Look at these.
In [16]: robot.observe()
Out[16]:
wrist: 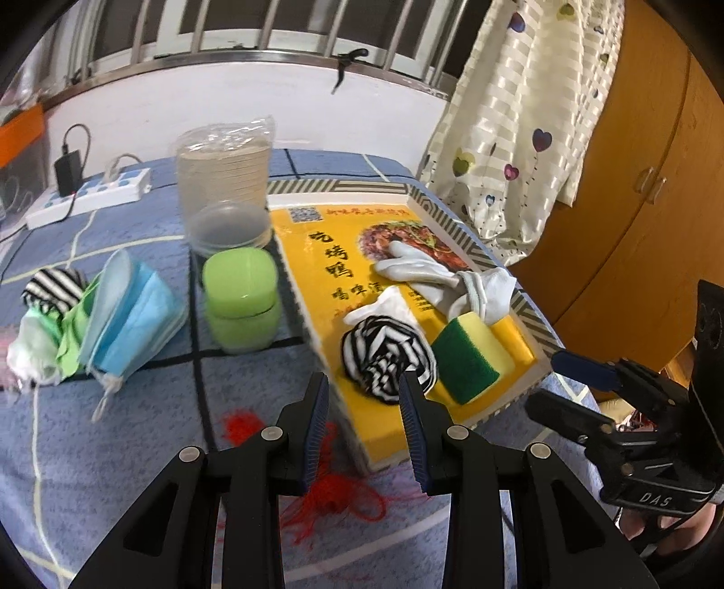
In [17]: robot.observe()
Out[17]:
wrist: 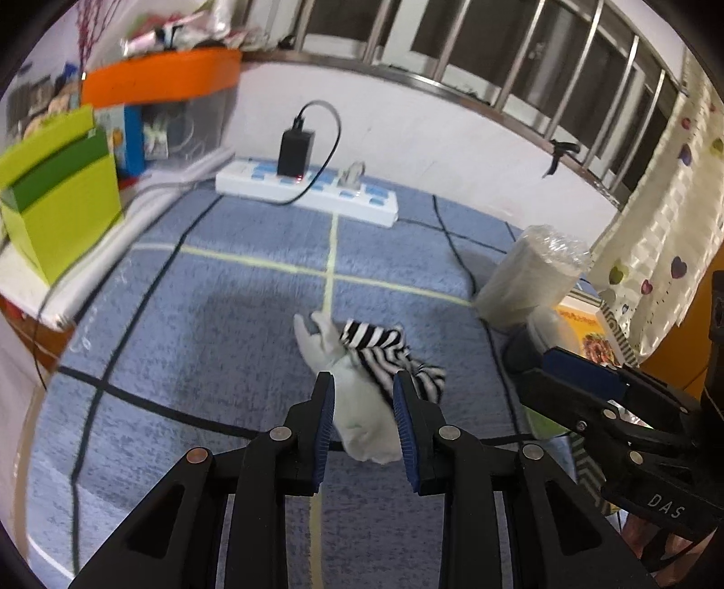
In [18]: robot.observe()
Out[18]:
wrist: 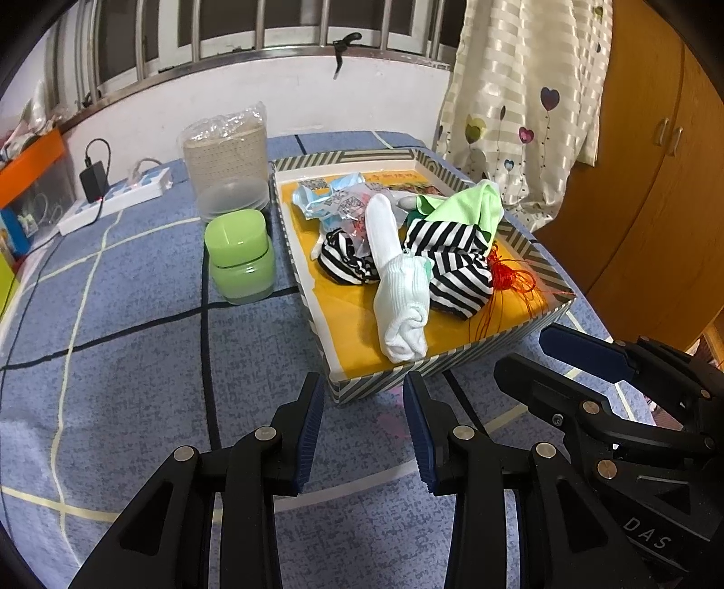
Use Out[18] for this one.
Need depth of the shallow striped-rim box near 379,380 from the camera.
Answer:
15.4 centimetres
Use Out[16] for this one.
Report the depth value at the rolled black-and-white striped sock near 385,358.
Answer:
17.9 centimetres
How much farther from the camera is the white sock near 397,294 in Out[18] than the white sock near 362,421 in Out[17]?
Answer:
2.5 centimetres
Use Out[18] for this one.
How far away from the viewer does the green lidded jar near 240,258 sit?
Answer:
18.1 centimetres
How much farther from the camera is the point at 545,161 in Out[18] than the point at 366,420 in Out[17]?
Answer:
39.8 centimetres
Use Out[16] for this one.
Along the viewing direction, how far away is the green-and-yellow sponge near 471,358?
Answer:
18.1 centimetres
